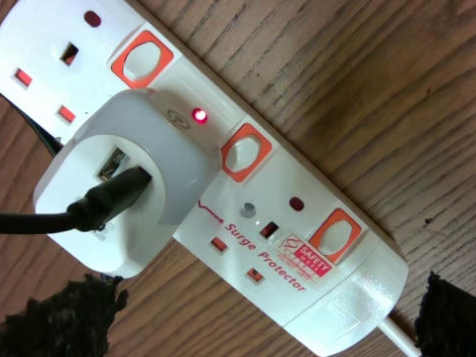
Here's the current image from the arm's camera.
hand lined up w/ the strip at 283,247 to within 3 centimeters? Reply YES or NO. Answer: YES.
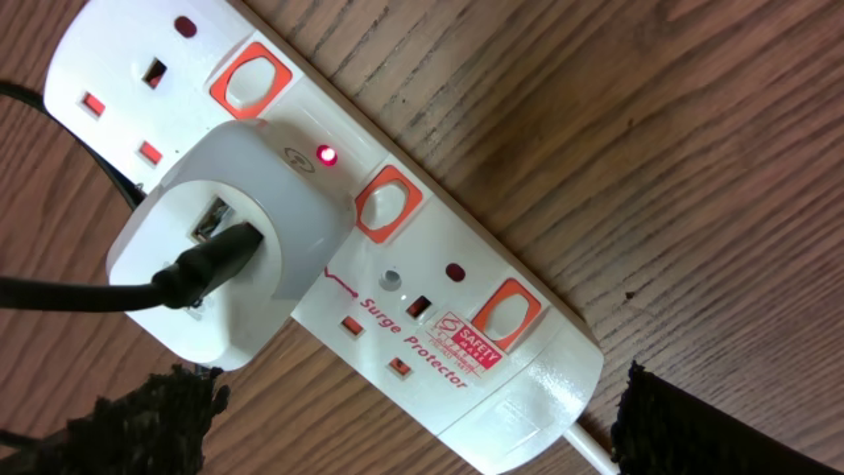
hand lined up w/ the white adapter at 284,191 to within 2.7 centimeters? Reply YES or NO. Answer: NO.
